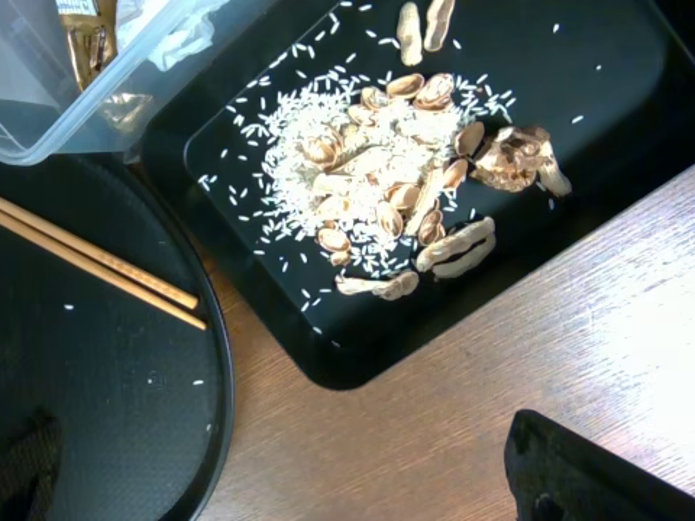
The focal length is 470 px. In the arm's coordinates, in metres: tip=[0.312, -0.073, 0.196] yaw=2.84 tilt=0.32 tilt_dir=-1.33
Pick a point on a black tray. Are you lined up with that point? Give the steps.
Black tray: at (637, 99)
Going straight down, the gripper lands at: (337, 267)
Error right in the picture ≈ 0.157 m
Error up in the picture ≈ 0.096 m
Picture right, in the arm's axes = (cos(yaw), sin(yaw)) = (cos(2.84), sin(2.84)) = (-0.955, 0.297)
Picture up, in the arm's axes = (-sin(yaw), cos(yaw)) = (-0.297, -0.955)
Move = error right × picture right + error up × picture up = 0.157 × (-0.955, 0.297) + 0.096 × (-0.297, -0.955) = (-0.178, -0.045) m
Goal = tip + move = (0.312, -0.073) + (-0.178, -0.045) = (0.134, -0.118) m
Distance to move = √((-0.178)² + (-0.045)²) = 0.184 m
Lined up (within 0.02 m)? 0.184 ≥ 0.02, so no
